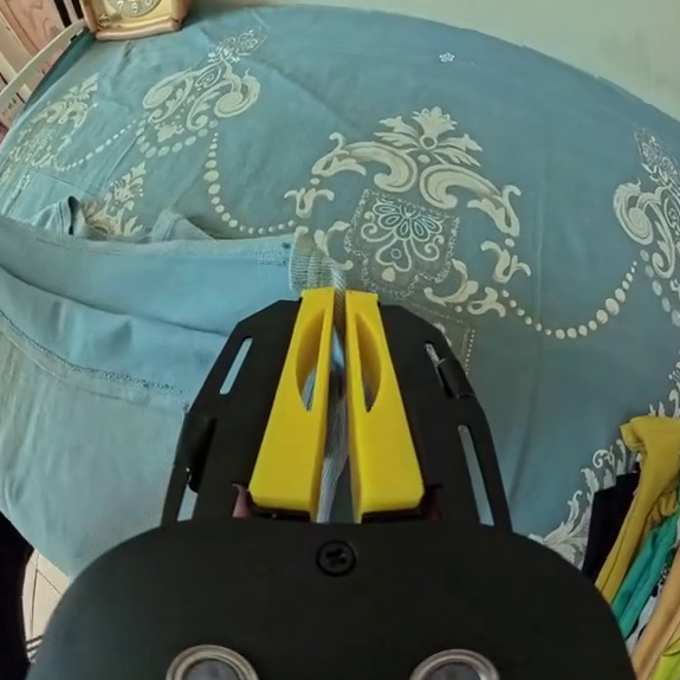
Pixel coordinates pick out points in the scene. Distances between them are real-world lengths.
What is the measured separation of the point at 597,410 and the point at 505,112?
437 millimetres

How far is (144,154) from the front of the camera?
1.434 ft

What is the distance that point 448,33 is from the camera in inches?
17.46

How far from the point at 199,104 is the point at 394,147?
0.357 m

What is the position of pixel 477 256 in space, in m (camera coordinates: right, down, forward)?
(0.158, -0.094, 0.354)

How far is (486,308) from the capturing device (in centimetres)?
33.7

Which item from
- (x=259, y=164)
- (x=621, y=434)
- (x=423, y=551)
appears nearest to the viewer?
(x=423, y=551)

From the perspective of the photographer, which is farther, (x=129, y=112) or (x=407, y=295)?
(x=129, y=112)

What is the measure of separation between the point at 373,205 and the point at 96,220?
1.390ft

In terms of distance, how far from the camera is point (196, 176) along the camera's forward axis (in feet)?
1.352

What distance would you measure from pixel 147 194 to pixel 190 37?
0.488m

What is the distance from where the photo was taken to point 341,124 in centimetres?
40.9

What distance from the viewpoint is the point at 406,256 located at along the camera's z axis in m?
0.359

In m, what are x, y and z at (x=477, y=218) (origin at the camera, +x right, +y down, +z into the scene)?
(0.167, -0.144, 0.364)

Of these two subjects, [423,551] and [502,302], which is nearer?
[423,551]

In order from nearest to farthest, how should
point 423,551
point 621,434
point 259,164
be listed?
point 423,551 < point 621,434 < point 259,164

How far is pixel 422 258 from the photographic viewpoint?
0.358m

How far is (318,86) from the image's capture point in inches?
17.01

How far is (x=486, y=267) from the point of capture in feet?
1.144

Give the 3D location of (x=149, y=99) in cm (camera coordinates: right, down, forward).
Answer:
(-37.6, -45.6, 47.4)

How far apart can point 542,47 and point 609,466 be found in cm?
72.8

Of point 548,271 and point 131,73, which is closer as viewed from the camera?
point 548,271

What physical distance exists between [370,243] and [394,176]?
10.2 centimetres
